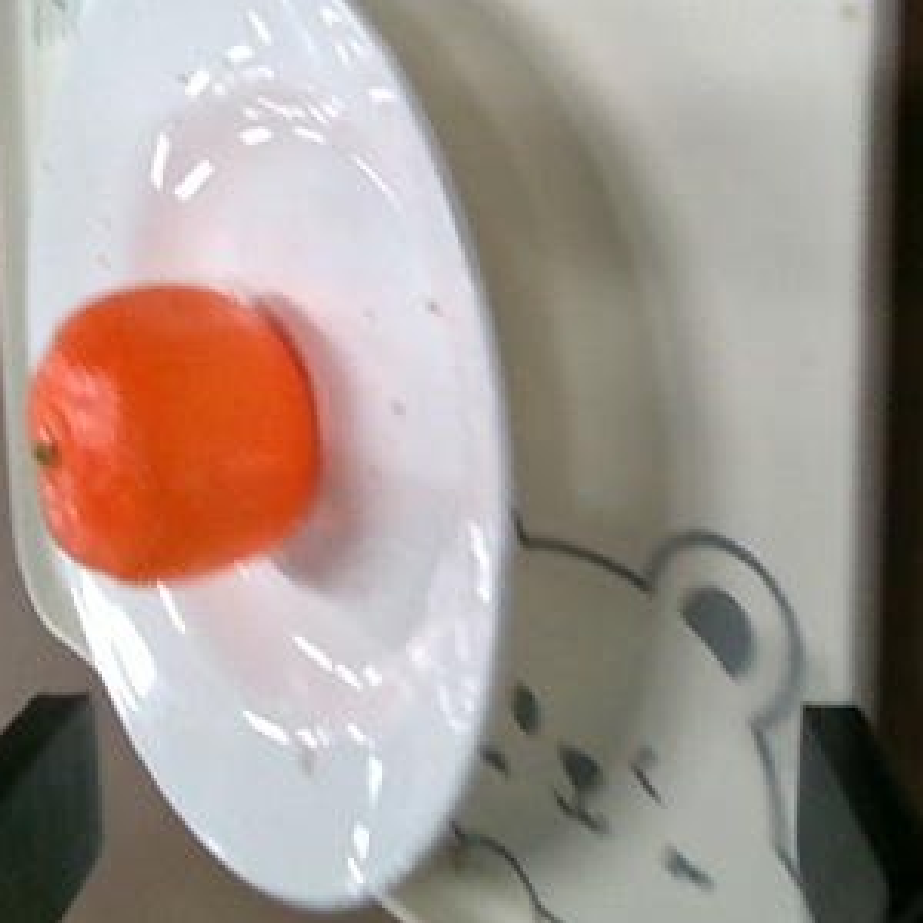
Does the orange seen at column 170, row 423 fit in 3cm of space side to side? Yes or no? No
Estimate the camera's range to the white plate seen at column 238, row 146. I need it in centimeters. 30cm
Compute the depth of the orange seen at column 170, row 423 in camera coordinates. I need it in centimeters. 27cm
